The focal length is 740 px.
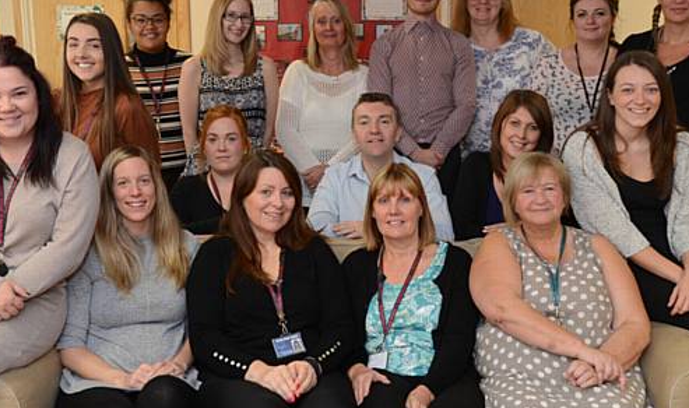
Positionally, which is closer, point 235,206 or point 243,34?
point 235,206

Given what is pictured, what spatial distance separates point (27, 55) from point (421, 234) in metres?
1.38

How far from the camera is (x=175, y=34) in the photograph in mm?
5157

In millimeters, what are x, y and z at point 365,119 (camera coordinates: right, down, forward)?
(85, -342, 2973)

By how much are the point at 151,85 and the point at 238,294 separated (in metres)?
1.54

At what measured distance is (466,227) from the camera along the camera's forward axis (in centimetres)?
294

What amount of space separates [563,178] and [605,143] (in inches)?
12.4

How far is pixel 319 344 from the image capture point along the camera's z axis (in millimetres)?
2335

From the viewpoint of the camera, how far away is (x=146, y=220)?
2.42m

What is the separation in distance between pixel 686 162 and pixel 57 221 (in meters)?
2.12

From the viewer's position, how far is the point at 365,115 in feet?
9.75

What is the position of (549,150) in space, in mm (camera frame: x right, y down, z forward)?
(819, -215, 2937)

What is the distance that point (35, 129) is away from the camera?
89.8 inches

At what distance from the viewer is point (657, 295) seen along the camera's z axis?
250cm

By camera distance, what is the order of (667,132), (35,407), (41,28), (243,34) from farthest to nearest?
(41,28), (243,34), (667,132), (35,407)

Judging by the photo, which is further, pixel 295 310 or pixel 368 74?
pixel 368 74

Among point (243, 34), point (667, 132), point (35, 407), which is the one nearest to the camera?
point (35, 407)

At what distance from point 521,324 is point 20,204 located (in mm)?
1563

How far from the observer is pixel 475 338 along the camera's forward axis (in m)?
2.42

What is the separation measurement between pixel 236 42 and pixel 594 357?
6.94 feet

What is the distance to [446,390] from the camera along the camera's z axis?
227cm

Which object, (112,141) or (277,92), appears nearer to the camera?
(112,141)

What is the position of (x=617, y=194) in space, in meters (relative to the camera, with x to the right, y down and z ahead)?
(0.95, -0.03, 2.58)
